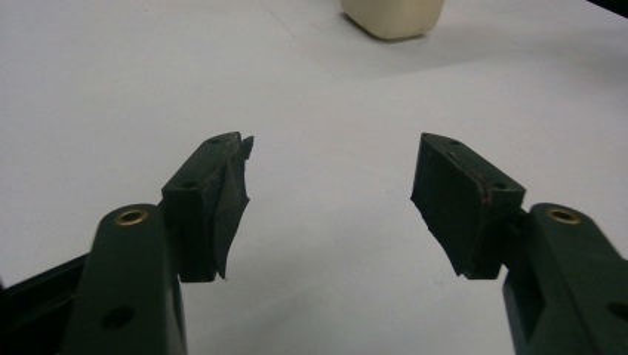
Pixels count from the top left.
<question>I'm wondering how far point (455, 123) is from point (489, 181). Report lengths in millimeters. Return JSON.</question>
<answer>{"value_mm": 173}</answer>
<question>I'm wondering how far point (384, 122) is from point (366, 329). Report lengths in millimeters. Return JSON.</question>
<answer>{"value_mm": 140}</answer>
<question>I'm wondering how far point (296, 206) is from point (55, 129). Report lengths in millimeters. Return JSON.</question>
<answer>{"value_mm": 140}</answer>
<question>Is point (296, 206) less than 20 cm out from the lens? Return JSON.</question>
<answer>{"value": true}</answer>
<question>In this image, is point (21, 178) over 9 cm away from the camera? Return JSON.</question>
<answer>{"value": true}</answer>
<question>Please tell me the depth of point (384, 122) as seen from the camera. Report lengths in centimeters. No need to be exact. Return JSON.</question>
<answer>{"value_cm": 22}</answer>
